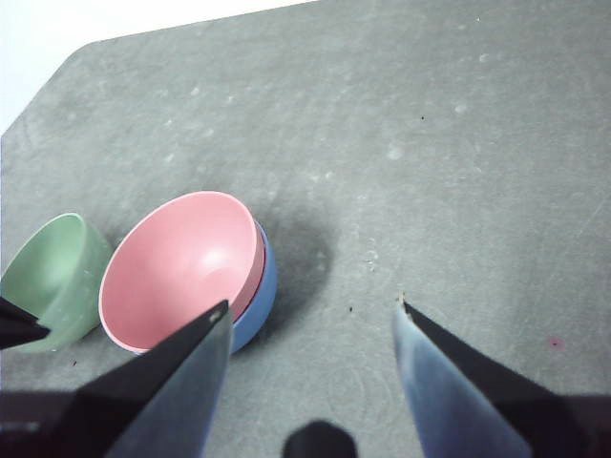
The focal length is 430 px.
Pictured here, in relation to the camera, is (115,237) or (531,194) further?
(115,237)

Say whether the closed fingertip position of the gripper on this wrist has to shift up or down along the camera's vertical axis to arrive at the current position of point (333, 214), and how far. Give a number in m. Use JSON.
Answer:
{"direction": "up", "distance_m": 0.040}

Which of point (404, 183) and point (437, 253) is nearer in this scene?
point (437, 253)

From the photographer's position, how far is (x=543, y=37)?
0.494 meters

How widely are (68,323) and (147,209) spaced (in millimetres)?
197

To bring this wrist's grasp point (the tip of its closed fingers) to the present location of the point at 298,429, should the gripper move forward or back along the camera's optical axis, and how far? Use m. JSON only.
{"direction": "forward", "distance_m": 0.209}

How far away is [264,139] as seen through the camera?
21.90 inches

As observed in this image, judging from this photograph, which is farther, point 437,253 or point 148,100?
point 148,100

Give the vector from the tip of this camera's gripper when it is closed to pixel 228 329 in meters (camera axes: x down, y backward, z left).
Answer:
(0.003, 0.012, 0.024)

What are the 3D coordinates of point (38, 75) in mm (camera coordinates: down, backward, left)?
(-311, -880, 560)

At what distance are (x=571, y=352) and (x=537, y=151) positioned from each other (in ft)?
0.637

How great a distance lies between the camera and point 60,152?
70.2cm

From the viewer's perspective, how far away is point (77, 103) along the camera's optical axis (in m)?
0.781

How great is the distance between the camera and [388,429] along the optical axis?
12.70 inches

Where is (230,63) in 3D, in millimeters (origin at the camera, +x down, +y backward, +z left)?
(-263, -689, 132)

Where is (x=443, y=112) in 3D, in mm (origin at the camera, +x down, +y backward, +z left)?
(-129, -480, -145)

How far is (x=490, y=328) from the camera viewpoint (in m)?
0.337

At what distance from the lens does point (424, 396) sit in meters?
0.105

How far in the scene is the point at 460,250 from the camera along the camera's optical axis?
0.381 metres

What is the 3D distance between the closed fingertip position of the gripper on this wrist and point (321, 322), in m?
0.260

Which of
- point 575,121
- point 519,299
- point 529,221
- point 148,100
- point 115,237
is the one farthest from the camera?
point 148,100

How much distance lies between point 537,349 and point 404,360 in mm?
250

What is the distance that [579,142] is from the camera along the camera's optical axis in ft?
1.320

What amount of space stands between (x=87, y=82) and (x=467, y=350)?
90.7 cm

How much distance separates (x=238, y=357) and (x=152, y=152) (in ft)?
1.182

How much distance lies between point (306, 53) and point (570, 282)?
472 millimetres

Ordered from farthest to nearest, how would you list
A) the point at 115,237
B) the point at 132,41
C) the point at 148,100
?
the point at 132,41 → the point at 148,100 → the point at 115,237
